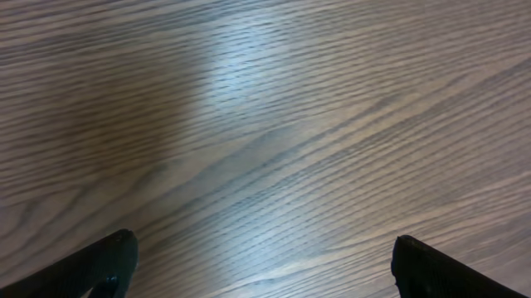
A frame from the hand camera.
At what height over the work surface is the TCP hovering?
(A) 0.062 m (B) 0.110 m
(B) 0.110 m

